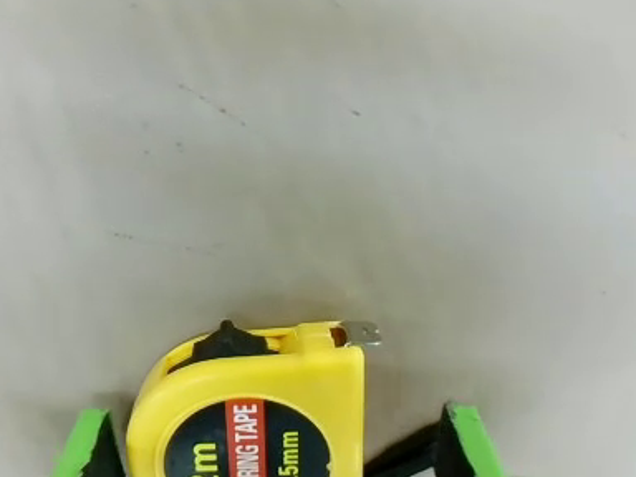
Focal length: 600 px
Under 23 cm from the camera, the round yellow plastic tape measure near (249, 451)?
Yes

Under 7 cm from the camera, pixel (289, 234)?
No

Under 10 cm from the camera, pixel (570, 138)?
No

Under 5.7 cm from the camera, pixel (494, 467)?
No

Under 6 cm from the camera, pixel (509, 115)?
No

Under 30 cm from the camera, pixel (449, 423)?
Yes

